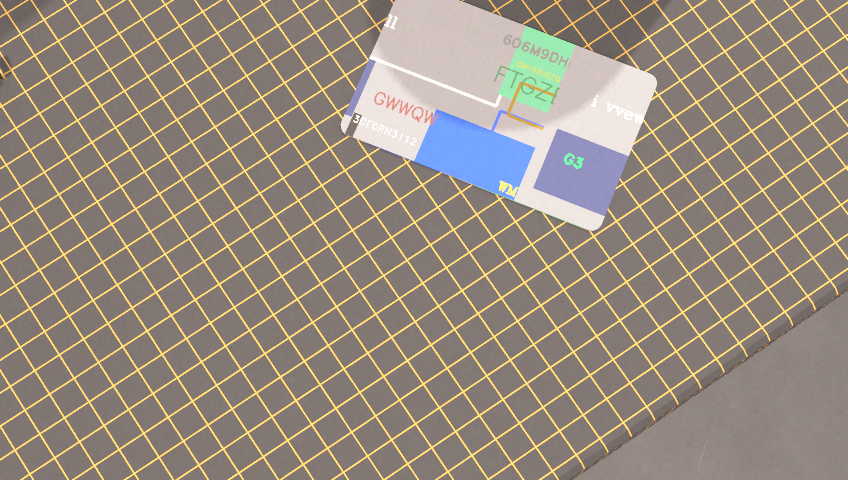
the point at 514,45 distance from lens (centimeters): 53
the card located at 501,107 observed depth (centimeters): 53
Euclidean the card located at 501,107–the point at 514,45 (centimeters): 2
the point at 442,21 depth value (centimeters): 54
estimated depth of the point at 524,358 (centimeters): 51
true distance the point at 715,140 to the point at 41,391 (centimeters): 22
